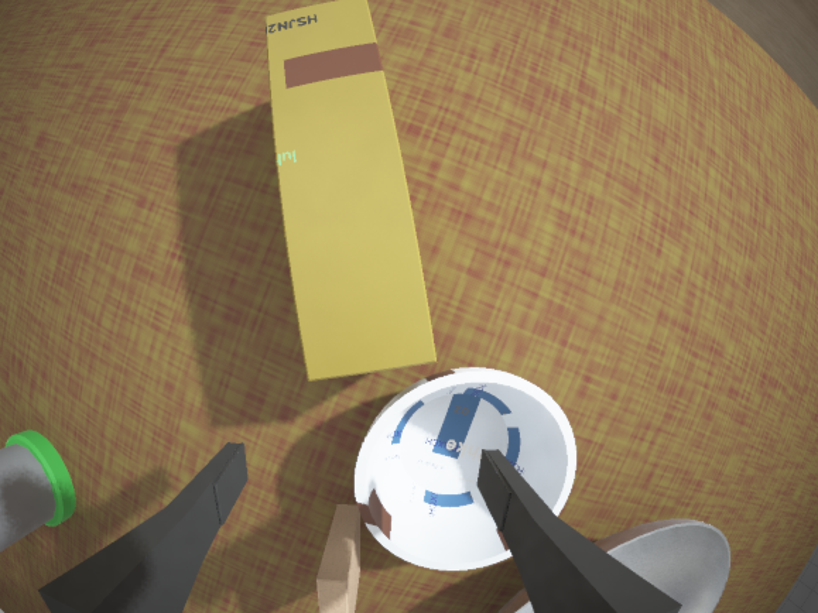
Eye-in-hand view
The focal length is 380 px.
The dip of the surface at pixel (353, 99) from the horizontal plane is 0 deg.
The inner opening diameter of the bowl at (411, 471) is 10.0 cm.
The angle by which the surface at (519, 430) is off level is 55 deg.
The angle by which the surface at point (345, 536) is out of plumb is 0 deg.
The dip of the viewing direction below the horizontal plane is 87 deg.
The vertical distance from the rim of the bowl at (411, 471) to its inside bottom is 4.9 cm.
